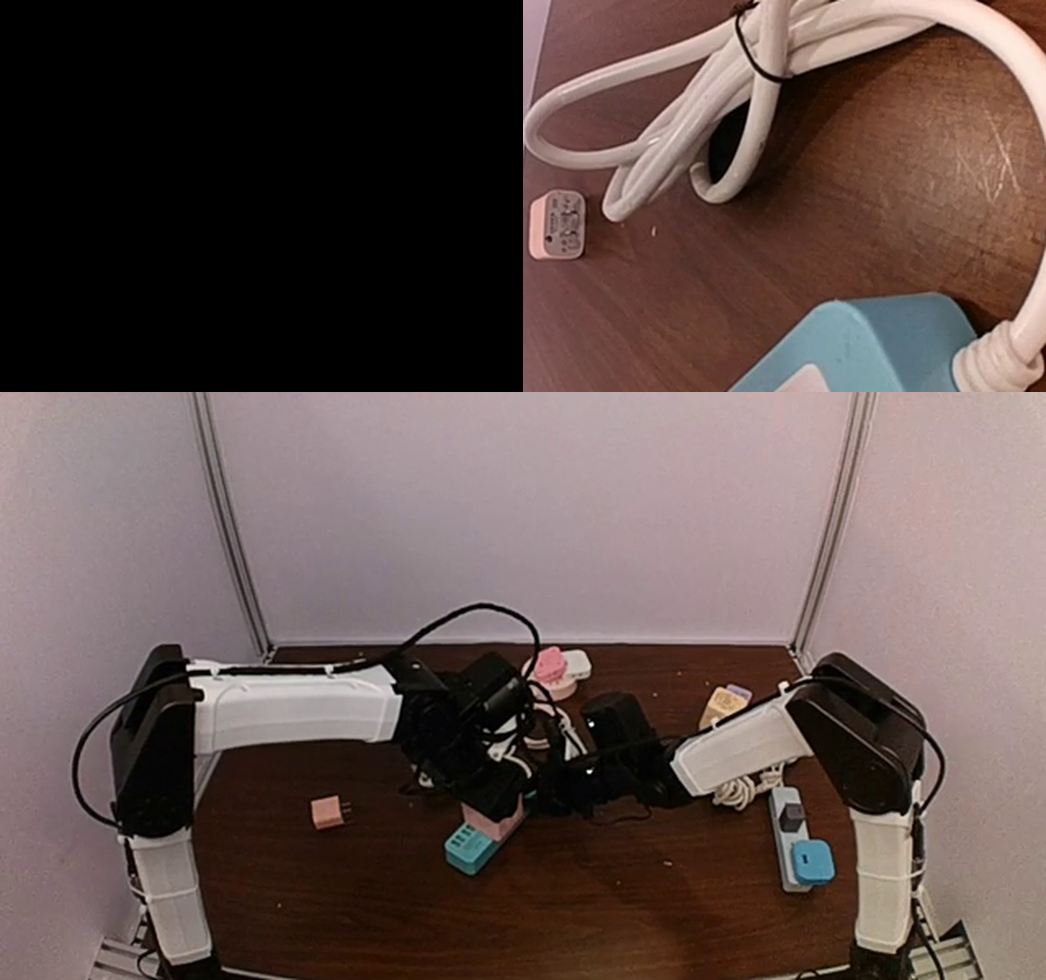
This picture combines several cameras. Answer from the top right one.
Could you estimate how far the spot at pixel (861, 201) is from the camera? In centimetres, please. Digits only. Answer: 13.3
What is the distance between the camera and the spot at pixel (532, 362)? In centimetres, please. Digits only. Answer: 42.0
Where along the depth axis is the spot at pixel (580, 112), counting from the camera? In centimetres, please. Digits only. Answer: 34.3
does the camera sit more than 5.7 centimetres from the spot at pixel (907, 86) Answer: Yes.
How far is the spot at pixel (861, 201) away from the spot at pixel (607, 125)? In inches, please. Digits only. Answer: 8.0
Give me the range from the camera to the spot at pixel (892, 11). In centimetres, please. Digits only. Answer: 11.1
